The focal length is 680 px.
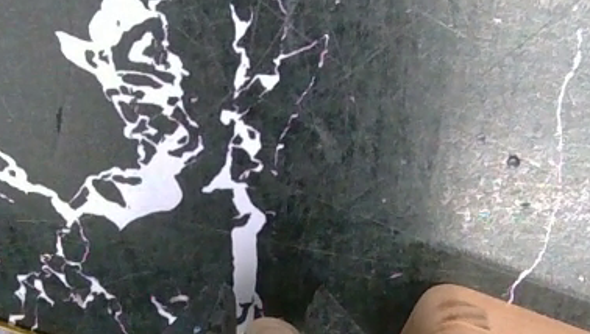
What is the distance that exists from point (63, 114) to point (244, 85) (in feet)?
0.13

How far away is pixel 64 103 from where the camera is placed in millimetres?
139

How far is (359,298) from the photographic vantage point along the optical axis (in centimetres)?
14.8

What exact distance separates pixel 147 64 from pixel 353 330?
65 millimetres

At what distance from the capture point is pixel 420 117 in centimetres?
13.2

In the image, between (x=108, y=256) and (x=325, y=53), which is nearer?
(x=325, y=53)

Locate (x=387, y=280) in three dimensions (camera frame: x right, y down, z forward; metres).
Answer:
(0.020, 0.025, 0.146)

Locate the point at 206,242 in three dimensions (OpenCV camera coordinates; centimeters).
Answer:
(-1.9, 1.7, 14.7)

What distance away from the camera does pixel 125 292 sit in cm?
15.5

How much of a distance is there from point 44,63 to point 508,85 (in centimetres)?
9.0

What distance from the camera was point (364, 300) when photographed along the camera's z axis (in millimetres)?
148

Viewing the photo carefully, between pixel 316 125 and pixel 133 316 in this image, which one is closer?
pixel 316 125

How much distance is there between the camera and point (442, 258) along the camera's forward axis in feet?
0.47

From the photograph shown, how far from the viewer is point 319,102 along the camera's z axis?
0.436ft

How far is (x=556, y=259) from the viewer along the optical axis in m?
0.14

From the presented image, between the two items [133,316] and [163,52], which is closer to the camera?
[163,52]

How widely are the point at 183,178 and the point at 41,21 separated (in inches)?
1.63

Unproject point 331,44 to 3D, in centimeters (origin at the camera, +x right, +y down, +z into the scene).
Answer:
(0.7, -2.3, 12.8)

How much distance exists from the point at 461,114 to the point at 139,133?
0.06m

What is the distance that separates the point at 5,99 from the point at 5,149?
0.037 ft

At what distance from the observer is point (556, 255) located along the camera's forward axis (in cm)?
13.9
